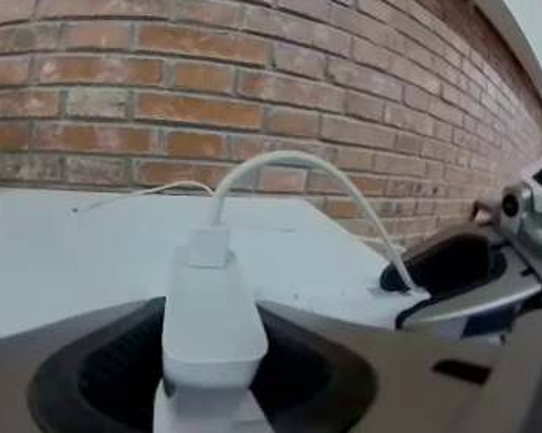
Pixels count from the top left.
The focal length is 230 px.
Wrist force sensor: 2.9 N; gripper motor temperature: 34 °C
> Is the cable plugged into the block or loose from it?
The cable is plugged into the end of the block.
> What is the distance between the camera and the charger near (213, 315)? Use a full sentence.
The distance from the camera to the charger near (213, 315) comes out to 0.081 m.
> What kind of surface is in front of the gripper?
A flat white surface
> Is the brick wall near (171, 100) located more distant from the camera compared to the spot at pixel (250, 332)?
Yes
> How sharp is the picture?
Rather soft and slightly blurry
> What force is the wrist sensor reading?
2.9 N
